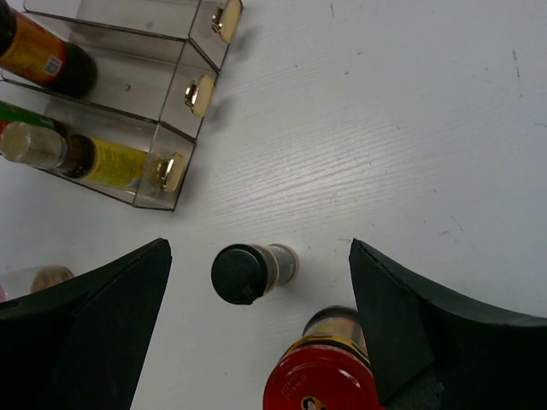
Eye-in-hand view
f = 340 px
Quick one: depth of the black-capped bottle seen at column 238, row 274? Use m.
0.224 m, roughly.

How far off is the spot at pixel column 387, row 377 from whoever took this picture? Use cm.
The depth is 10.2 cm.

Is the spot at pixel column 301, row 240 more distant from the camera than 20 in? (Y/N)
N

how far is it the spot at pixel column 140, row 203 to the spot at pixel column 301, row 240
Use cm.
About 15.3 cm.

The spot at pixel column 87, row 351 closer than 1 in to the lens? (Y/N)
N

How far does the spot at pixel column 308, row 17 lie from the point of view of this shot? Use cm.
The depth is 33.6 cm.

